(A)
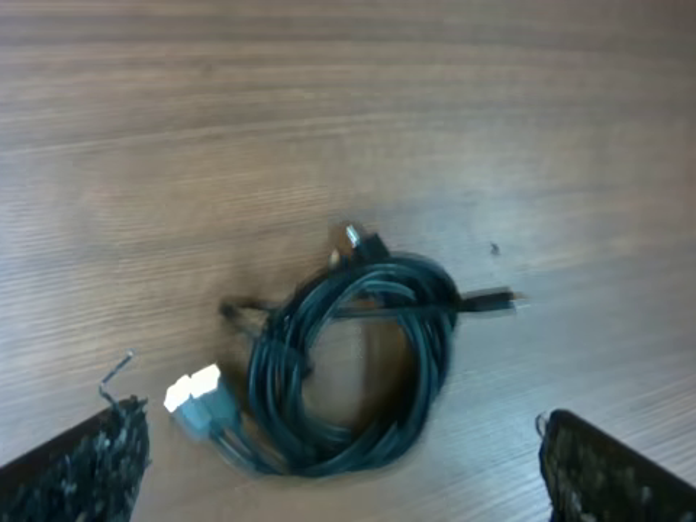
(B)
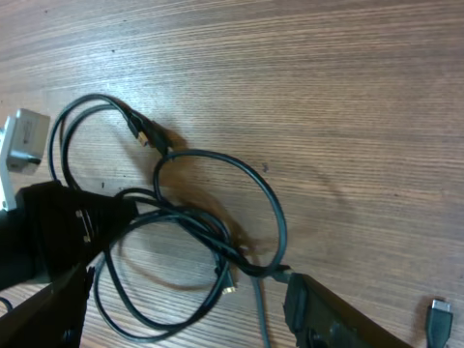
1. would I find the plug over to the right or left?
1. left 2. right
2. right
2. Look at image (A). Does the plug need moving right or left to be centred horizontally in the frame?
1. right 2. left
1. right
